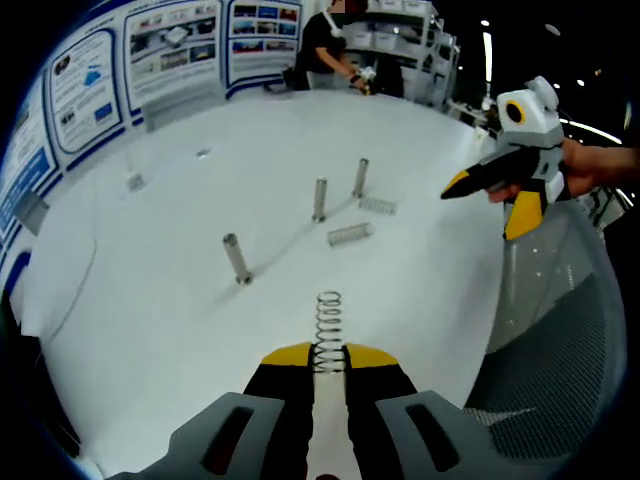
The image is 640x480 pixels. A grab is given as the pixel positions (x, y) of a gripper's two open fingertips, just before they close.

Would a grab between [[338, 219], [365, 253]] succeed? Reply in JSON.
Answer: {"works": false, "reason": "blocked"}

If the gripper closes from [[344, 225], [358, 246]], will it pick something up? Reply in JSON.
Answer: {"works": true}

